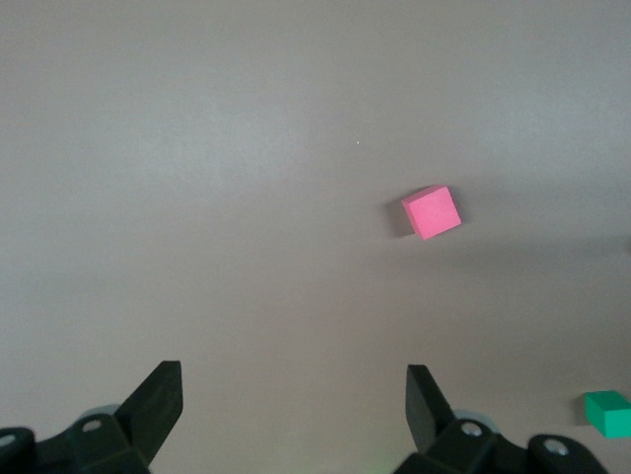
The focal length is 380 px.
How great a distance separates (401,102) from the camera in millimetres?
579

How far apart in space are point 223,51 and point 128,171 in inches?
9.64

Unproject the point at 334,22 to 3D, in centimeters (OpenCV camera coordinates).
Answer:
(2.4, -32.5, 56.4)

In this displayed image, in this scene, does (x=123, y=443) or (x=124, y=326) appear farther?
(x=124, y=326)

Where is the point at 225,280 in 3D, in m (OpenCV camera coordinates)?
(-0.158, 0.067, 0.649)

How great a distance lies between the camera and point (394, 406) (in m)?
0.673

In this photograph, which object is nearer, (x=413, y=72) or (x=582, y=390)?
(x=413, y=72)

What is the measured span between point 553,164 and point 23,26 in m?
0.848

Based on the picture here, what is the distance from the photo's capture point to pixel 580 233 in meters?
0.599

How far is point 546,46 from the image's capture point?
0.553m

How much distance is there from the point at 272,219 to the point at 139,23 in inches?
14.26

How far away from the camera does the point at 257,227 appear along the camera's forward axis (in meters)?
0.628

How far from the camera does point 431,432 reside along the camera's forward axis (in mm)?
118

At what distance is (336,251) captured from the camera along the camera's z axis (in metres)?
0.628

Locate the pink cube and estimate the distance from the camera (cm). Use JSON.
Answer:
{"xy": [432, 210], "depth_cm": 54.8}

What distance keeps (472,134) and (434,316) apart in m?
0.297

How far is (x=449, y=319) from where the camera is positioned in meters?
0.638

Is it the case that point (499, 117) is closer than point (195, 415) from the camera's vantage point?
Yes
